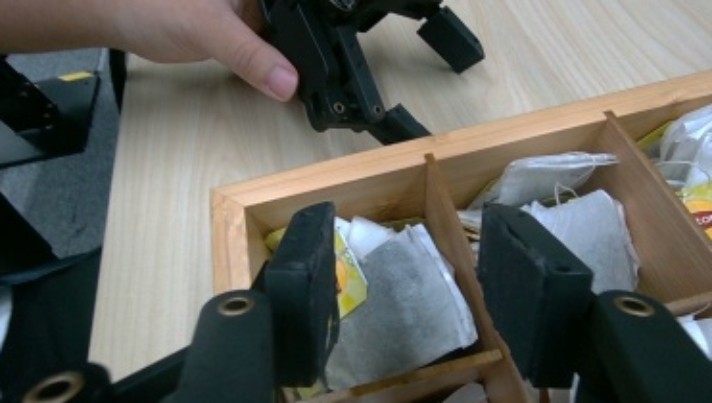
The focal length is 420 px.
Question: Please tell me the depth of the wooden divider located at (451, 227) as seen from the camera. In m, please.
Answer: Estimated at 0.137 m.

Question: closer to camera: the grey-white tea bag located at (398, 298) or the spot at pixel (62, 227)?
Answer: The grey-white tea bag located at (398, 298), by the look of it.

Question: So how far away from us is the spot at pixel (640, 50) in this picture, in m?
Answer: 0.270 m or so.

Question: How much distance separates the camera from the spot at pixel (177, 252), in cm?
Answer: Looks like 22.6 cm.

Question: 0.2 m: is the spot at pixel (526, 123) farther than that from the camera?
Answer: no

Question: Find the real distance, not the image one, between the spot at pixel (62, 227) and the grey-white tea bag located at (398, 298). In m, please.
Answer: That's roughly 1.164 m.

